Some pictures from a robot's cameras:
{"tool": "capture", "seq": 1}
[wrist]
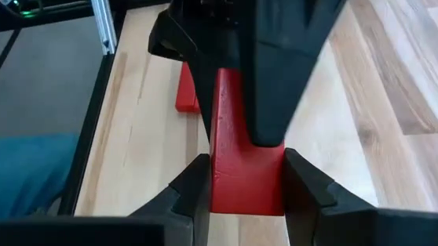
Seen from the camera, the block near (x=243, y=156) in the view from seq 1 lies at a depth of 0.100 metres.
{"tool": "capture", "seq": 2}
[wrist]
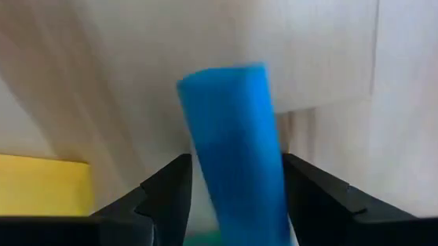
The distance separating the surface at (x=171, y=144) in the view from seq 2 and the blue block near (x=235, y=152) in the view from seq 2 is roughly 0.034 metres.
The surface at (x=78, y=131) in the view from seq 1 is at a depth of 0.338 metres.
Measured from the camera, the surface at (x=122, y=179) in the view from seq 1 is 0.294 metres away.
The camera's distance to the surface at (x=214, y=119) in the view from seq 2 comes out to 0.084 metres.
